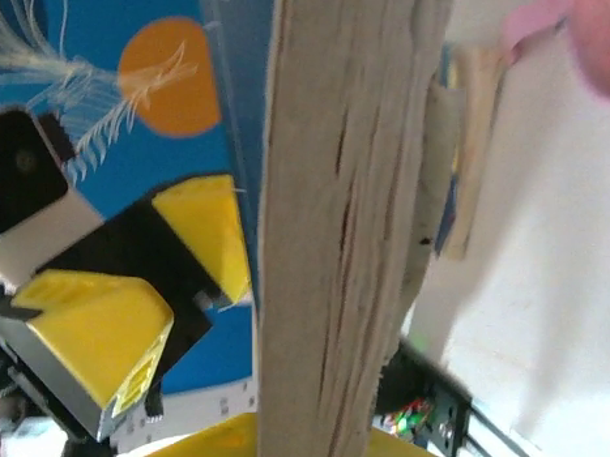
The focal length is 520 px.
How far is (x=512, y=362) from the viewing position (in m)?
0.42

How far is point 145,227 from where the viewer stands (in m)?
0.23

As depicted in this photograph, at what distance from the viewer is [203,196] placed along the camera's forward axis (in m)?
0.20

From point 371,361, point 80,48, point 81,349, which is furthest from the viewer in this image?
point 80,48

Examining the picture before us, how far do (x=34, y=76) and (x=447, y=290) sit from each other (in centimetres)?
59.7

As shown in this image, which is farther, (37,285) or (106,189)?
(106,189)

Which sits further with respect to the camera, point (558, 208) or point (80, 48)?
point (80, 48)

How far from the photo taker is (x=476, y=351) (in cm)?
46.5

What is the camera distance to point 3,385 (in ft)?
0.85

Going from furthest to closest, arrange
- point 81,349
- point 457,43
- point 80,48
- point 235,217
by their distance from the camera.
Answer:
point 80,48, point 457,43, point 235,217, point 81,349

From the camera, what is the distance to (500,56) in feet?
1.37

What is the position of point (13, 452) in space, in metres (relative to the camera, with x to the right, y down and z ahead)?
(-0.251, 0.193, 0.419)

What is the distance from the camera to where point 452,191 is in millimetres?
465

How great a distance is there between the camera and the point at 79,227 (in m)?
0.22

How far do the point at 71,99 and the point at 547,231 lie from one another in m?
0.62

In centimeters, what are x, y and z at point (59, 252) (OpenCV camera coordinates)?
(-10.5, 1.0, 21.4)

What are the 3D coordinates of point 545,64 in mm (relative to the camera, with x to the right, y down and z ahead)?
(172, -117, 378)

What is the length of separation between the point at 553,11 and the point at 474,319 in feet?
0.83

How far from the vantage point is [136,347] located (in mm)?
146

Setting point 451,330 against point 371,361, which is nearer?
point 371,361

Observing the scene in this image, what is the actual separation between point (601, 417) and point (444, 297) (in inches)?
7.77

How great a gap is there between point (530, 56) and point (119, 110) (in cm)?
54.3

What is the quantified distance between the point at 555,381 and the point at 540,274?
0.08 m
